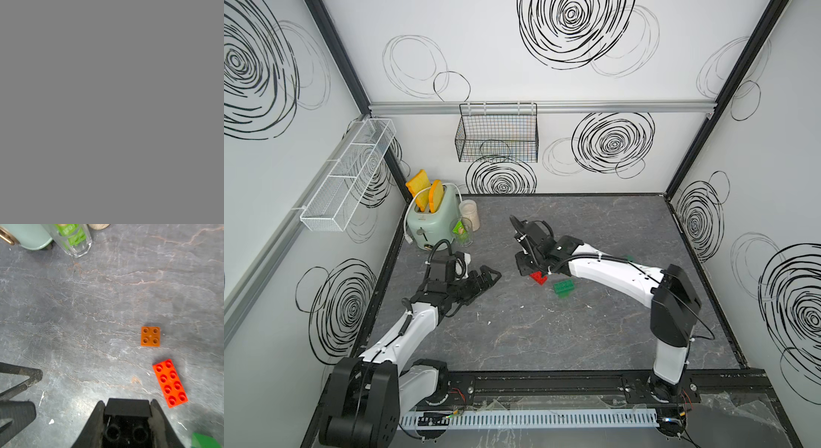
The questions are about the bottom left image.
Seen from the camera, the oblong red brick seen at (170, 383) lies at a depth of 202 mm.
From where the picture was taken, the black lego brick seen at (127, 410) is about 86 mm away.
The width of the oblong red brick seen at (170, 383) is 32 mm.
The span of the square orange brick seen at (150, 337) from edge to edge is 32 mm.
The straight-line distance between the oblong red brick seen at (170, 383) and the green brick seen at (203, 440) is 86 mm.
